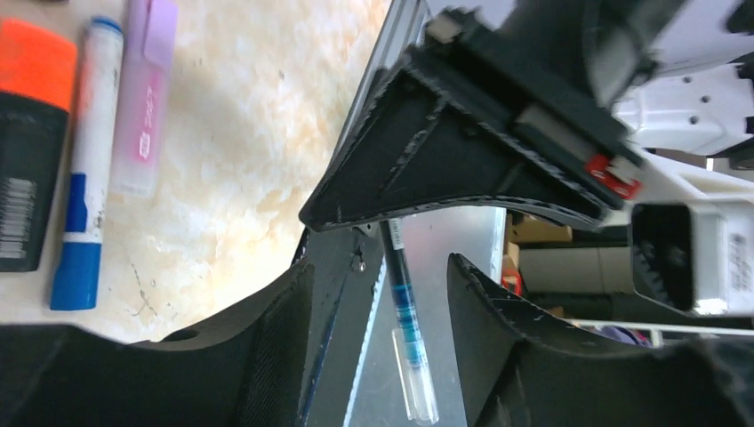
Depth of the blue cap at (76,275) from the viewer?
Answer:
Around 0.173 m.
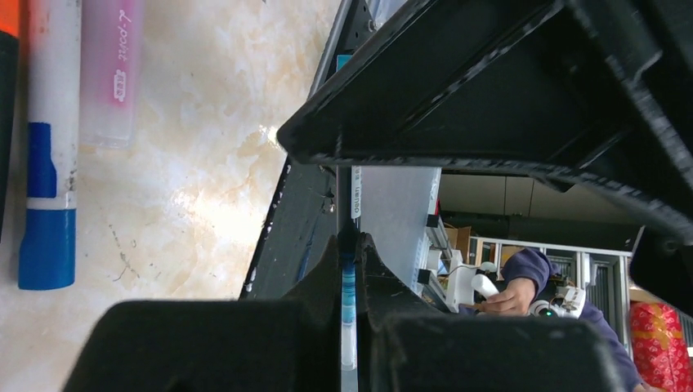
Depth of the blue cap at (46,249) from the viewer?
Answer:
Around 0.132 m.
